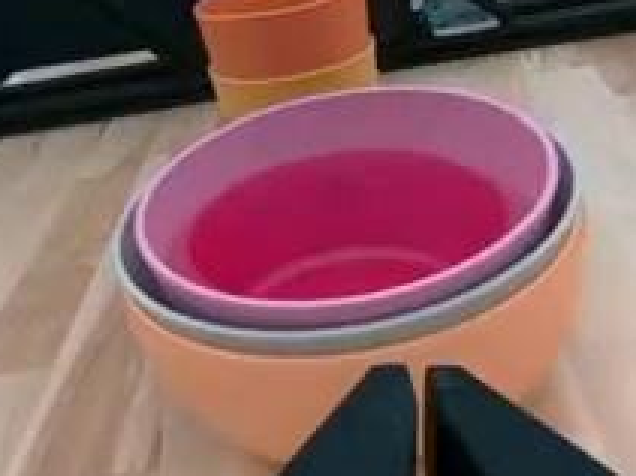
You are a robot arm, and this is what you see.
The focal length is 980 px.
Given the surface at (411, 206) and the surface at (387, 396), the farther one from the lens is the surface at (411, 206).
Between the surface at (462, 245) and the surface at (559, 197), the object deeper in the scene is the surface at (462, 245).
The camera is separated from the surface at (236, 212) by 394 mm.
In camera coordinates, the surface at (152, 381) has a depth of 421 mm.
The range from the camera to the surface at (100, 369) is 436 mm.
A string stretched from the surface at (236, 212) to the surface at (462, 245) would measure 91 mm.
